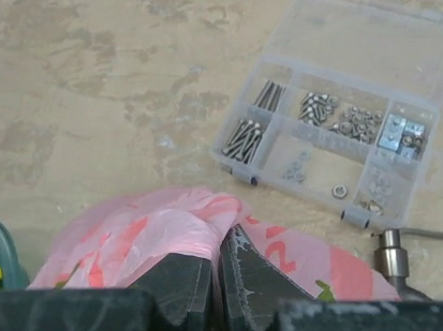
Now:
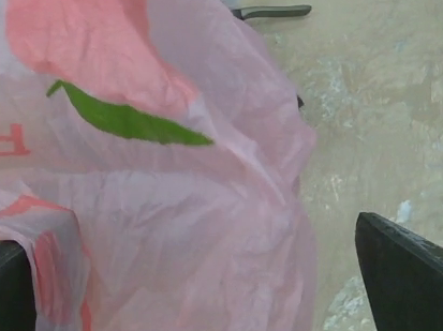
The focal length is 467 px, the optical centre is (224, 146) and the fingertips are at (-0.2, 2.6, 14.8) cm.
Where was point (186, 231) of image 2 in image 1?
out of view
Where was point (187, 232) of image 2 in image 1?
out of view
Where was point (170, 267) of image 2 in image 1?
out of view
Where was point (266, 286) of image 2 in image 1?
out of view
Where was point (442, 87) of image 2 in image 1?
out of view
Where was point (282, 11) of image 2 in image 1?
[431, 234]
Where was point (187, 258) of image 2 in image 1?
out of view
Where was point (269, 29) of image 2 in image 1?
[419, 244]
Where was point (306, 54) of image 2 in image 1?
out of view
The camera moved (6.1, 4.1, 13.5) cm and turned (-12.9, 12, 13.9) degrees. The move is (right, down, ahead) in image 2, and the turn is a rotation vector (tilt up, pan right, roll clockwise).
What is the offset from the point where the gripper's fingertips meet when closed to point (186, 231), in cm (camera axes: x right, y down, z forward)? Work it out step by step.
In image 1: out of view, so can't triangulate
Estimated depth ≈ 15.4 cm
Right of the camera = (x − centre x) × depth / focal length = (186 − 224) × 15.4 / 467 = -1.3 cm
Down from the camera = (y − centre y) × depth / focal length = (231 − 146) × 15.4 / 467 = 2.8 cm
Offset = (right, down, depth) − fingertips = (-1.3, 2.8, 15.4) − (-0.2, 2.6, 14.8) = (-1.1, 0.2, 0.6) cm
Between the fingers? yes
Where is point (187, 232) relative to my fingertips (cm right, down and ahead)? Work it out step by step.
In image 1: out of view, so can't triangulate
Estimated depth ≈ 15.4 cm
Right of the camera = (x − centre x) × depth / focal length = (187 − 224) × 15.4 / 467 = -1.2 cm
Down from the camera = (y − centre y) × depth / focal length = (232 − 146) × 15.4 / 467 = 2.8 cm
Offset = (right, down, depth) − fingertips = (-1.2, 2.8, 15.4) − (-0.2, 2.6, 14.8) = (-1.0, 0.2, 0.6) cm
Between the fingers? yes
